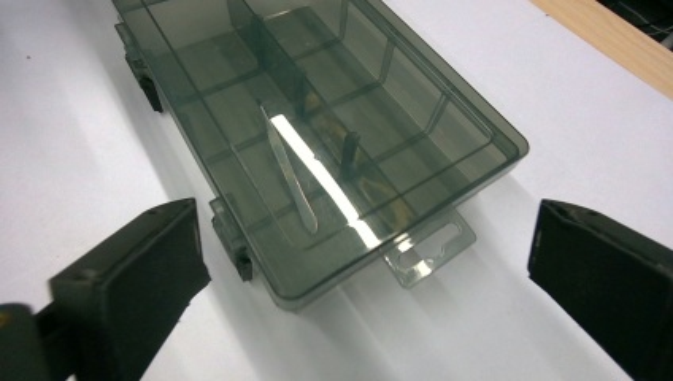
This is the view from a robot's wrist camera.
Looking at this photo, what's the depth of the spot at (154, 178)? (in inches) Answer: Roughly 7.4 in.
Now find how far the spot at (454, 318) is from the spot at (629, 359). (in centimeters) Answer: About 10.3 cm, straight-line.
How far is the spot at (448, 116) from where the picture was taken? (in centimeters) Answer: Approximately 19.3 cm.
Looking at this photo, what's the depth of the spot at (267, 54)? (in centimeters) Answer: Somewhere near 20.8 cm.
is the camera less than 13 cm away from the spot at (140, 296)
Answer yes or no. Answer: yes
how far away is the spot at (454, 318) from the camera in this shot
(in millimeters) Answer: Its depth is about 166 mm.
